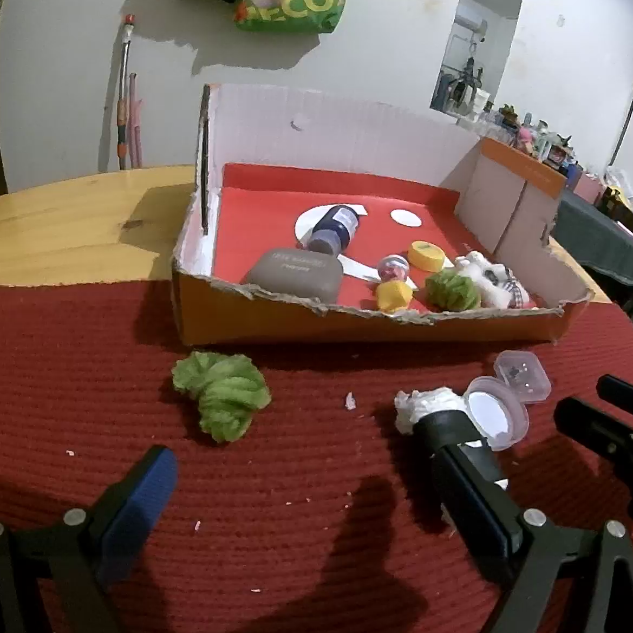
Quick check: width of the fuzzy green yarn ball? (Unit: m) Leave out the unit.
0.03

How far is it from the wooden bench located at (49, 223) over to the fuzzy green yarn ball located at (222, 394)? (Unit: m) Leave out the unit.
0.29

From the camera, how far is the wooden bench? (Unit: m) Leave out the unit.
0.24

